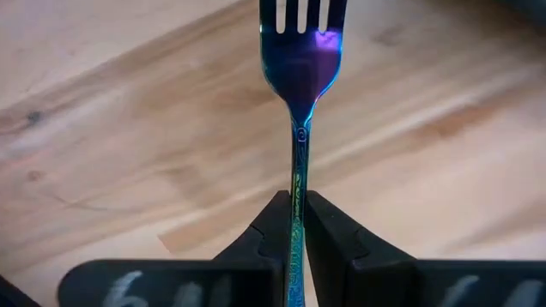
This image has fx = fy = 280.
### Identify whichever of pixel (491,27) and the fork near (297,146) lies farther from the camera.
Pixel (491,27).

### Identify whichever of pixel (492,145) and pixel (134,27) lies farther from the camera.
Pixel (492,145).

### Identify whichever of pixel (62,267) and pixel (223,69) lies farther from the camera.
Pixel (62,267).

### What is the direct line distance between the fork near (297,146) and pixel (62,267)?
Roughly 5.9 inches.

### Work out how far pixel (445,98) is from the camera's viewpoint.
Roughly 5.2 inches.

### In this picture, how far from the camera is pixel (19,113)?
Roughly 4.4 inches.

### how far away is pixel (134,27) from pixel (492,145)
Roughly 7.1 inches.

